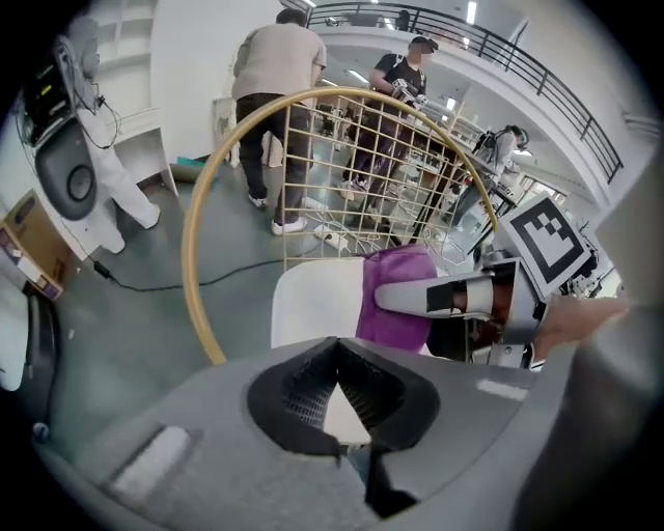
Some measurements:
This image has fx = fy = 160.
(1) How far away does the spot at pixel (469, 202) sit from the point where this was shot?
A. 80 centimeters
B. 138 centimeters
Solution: B
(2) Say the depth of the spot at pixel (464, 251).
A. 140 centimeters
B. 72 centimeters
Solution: A
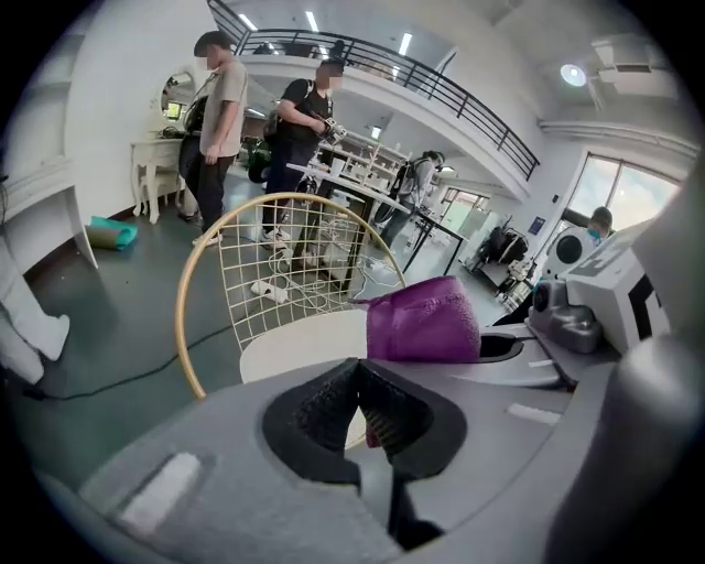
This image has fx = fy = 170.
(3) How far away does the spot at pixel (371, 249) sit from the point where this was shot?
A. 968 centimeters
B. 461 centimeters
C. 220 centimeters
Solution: C
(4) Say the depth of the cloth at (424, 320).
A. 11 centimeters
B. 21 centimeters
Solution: A
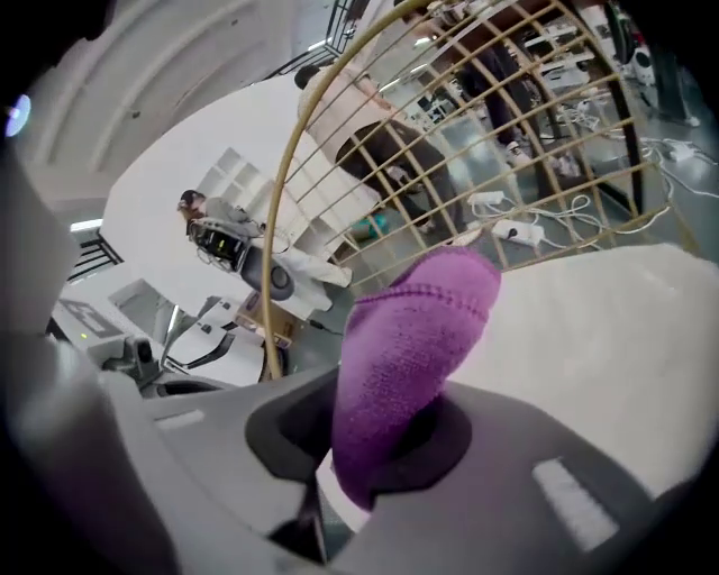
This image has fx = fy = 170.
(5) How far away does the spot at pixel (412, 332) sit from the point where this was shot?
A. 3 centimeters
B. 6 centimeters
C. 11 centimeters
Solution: B
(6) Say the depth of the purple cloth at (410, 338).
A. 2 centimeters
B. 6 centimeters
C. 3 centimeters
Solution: B
